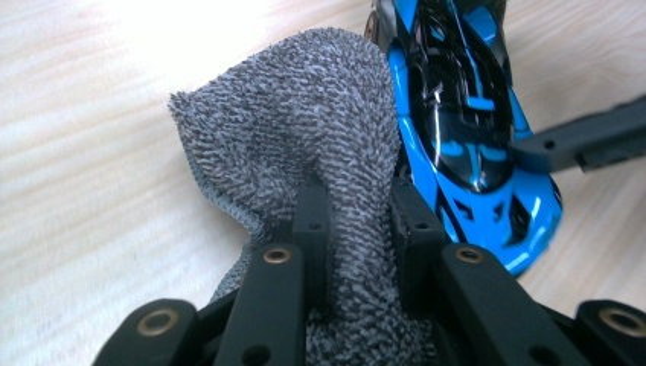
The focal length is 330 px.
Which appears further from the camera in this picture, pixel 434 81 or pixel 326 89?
pixel 434 81

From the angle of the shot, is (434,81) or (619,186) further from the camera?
(619,186)

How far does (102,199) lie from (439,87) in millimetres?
134

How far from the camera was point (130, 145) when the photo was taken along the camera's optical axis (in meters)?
0.130

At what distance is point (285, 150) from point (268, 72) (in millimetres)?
23

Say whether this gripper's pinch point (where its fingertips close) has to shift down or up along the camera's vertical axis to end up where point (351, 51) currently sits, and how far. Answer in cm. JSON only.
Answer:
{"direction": "up", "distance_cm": 4.6}

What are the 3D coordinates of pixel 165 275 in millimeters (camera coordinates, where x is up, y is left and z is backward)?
(-31, 54, -112)

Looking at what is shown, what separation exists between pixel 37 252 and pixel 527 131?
187mm

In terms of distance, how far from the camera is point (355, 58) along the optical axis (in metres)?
0.095

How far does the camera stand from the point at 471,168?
122 millimetres

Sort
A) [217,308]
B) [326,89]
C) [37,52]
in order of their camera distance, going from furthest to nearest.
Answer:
[37,52] > [326,89] > [217,308]

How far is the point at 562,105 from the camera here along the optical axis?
0.186m

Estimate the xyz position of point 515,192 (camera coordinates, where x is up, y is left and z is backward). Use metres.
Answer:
(-0.004, -0.072, -0.123)

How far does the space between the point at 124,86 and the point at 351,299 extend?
13.4 cm

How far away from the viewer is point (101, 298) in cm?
10.5

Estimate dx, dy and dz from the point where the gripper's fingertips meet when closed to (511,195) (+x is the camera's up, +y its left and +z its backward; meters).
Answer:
(0.003, -0.060, -0.008)

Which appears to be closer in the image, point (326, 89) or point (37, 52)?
point (326, 89)

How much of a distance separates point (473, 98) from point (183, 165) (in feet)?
0.386

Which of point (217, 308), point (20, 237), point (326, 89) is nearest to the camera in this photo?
point (217, 308)

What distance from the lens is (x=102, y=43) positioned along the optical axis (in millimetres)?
151

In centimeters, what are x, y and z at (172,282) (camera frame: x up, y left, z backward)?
(-3.4, 5.1, -11.1)

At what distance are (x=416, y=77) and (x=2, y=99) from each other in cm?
16.5

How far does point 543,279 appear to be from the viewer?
135 millimetres

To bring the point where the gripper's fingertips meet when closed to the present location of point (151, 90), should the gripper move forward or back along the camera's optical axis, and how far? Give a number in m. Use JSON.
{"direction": "forward", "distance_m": 0.030}

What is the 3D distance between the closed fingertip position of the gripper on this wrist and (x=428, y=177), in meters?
0.031

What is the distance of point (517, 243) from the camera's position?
4.63 inches

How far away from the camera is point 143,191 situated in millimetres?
123
